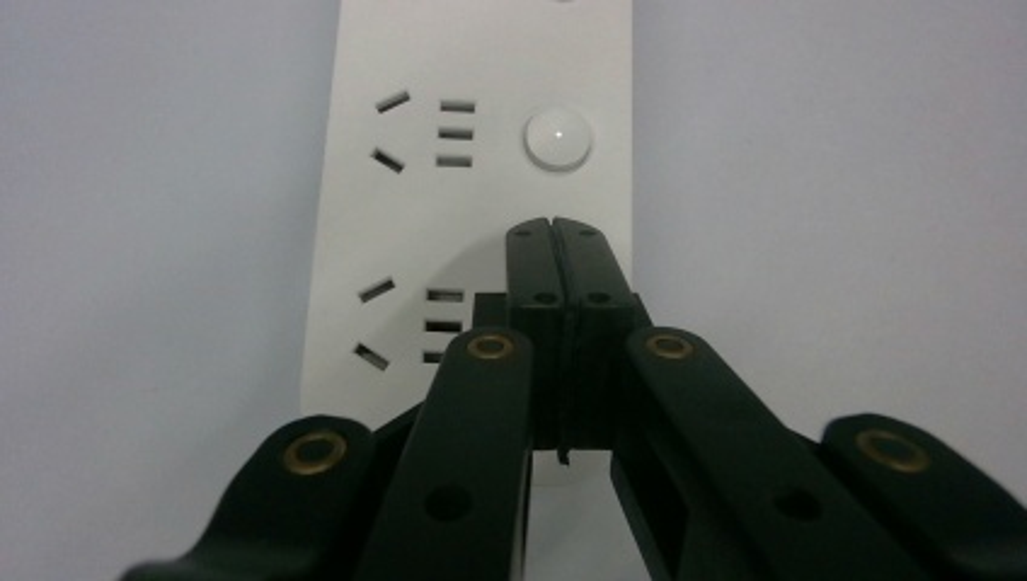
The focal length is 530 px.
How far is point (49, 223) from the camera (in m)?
0.145
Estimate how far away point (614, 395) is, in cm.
8.1
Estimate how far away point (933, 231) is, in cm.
14.8
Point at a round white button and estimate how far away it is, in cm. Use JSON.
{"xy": [558, 136], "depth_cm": 11.9}
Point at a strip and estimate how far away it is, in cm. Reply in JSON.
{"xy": [400, 204], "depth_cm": 11.7}
